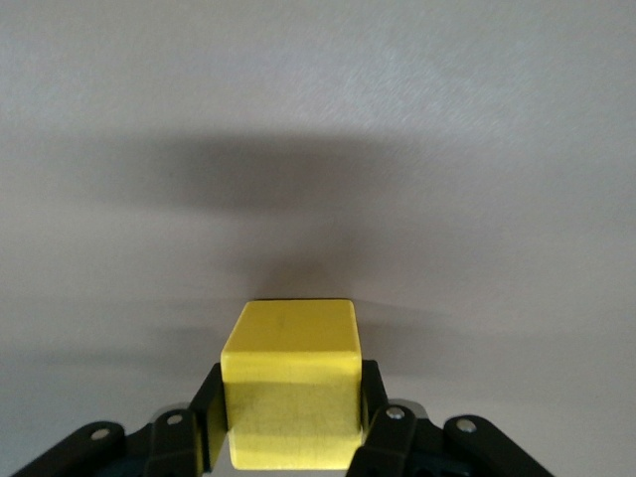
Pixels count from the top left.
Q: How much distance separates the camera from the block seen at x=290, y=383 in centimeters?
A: 13.5 cm
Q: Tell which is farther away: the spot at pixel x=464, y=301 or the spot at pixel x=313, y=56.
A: the spot at pixel x=464, y=301
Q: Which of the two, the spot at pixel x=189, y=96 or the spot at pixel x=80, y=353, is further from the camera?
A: the spot at pixel x=80, y=353
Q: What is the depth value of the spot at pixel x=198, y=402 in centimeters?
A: 12.5 cm
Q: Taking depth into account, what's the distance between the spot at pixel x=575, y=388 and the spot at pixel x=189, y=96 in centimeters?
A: 22.4 cm
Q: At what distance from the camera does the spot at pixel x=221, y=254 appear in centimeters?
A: 17.6 cm
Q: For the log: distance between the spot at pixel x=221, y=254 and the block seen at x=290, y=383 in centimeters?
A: 6.9 cm
